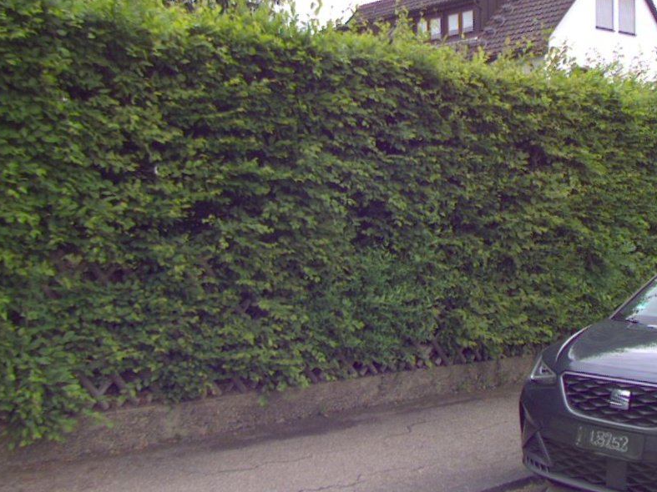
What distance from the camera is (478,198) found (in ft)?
23.9

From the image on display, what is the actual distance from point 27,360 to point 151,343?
0.85 meters

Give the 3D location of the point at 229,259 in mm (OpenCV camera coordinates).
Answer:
(-694, 91, 5847)

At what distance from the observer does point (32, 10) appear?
4.36m

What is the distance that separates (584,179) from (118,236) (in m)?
5.30

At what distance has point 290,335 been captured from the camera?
613 centimetres

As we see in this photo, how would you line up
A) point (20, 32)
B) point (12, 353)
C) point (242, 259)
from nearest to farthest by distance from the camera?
point (20, 32)
point (12, 353)
point (242, 259)

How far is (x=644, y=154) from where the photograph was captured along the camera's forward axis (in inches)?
349

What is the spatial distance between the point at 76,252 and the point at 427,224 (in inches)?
124

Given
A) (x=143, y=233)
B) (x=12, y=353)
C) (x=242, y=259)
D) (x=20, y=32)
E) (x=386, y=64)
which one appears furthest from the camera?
(x=386, y=64)

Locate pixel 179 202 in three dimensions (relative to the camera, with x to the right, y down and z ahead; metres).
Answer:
(-0.98, -0.28, 5.49)

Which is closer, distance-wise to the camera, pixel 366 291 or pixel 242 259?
pixel 242 259

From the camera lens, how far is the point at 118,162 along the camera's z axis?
16.7 feet

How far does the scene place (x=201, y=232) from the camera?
580 centimetres

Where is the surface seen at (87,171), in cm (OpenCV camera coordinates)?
(-147, -44, 504)

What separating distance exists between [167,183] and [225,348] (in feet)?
4.00

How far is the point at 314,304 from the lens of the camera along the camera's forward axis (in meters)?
6.39

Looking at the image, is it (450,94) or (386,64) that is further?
(450,94)

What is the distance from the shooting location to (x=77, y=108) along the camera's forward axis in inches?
192

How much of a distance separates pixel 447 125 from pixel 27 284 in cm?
356

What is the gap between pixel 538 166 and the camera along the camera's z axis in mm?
7878

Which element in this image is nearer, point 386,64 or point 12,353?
point 12,353

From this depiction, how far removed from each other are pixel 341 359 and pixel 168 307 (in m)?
1.72
